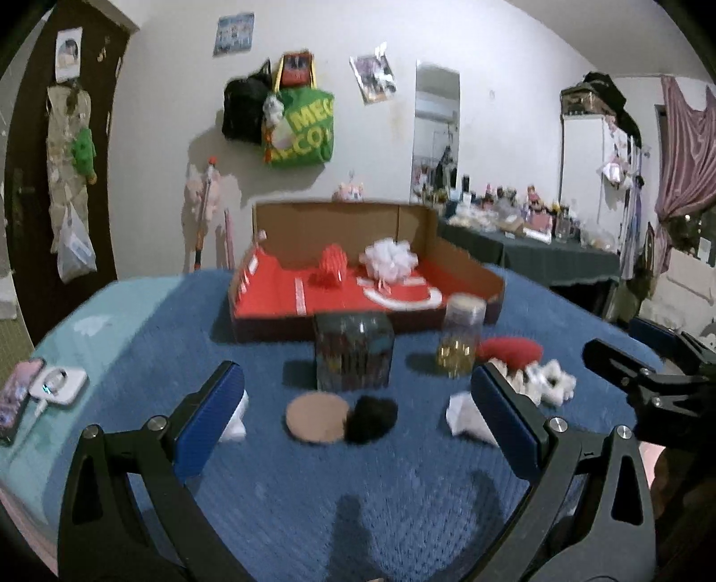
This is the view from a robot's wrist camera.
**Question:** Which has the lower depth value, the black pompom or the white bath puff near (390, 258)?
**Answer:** black pompom

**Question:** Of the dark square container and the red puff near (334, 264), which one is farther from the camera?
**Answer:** red puff

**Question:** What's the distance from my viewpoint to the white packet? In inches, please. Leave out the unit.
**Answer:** 8.0

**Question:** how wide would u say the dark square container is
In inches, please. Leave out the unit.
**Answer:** 2.6

